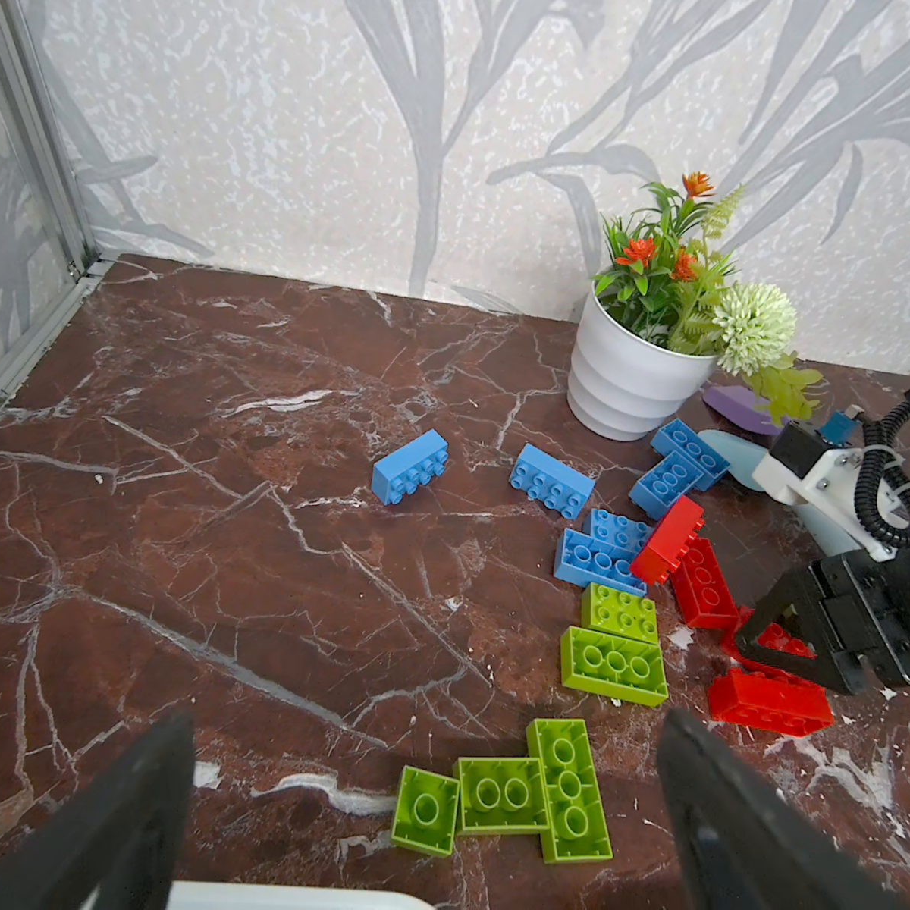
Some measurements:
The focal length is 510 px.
- Suppose the image were accidentally flipped left-to-right. On which side of centre would the lime green lego located at (621, 614) then be, left or right?
- Left
- To get the flower pot located at (632, 381) more centred, should the arm rotate the camera a bit left?
- No
- One statement says the flower pot located at (632, 381) is right of the image centre; another says it is left. Which should be accepted, the first or the second?
- The first
